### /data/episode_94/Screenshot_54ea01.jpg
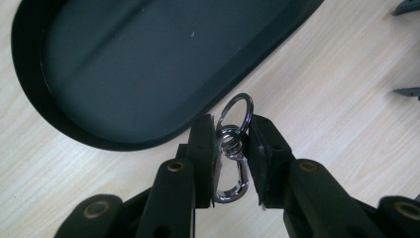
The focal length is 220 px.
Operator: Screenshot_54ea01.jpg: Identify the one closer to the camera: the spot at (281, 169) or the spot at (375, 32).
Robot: The spot at (281, 169).
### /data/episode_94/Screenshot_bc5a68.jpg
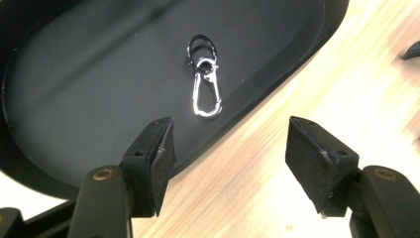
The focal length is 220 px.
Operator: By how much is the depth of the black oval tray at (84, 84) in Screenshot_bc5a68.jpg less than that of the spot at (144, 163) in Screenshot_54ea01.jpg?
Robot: 0.044 m.
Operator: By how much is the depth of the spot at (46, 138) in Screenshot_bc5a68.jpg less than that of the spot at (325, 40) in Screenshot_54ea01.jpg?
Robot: 0.068 m.
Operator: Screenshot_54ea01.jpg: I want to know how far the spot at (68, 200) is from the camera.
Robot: 0.196 m.
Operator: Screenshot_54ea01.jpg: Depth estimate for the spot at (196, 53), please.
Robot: 0.200 m.
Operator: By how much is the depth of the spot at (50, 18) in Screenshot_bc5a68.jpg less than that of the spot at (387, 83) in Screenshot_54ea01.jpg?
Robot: 0.073 m.
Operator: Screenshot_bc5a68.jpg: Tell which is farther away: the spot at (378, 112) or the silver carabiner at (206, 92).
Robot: The spot at (378, 112).
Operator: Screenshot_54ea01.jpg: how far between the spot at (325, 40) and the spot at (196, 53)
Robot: 0.133 m.
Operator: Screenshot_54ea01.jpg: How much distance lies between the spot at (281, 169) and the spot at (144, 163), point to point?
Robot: 0.155 m.
